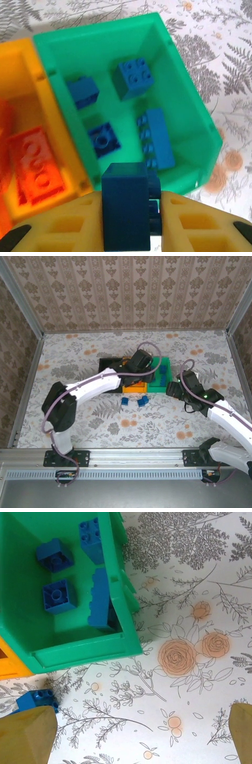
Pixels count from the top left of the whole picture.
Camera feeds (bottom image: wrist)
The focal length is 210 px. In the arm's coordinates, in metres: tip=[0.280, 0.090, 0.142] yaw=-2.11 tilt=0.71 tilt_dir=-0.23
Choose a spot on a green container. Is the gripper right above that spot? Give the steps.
Green container: pixel (64, 650)
Spot straight below the gripper: (173, 696)
Error right in the picture ≈ -0.098 m
Error up in the picture ≈ 0.045 m
Picture right, in the arm's axes = (cos(yaw), sin(yaw)) = (cos(-2.11), sin(-2.11)) = (-0.513, -0.858)
Picture up, in the arm's axes = (-sin(yaw), cos(yaw)) = (0.858, -0.513)
Move = error right × picture right + error up × picture up = -0.098 × (-0.513, -0.858) + 0.045 × (0.858, -0.513) = (0.089, 0.061) m
Goal = tip + move = (0.280, 0.090) + (0.089, 0.061) = (0.369, 0.151) m
Length of the move = √(0.089² + 0.061²) = 0.108 m
Lined up (within 0.02 m)? 0.108 ≥ 0.02, so no
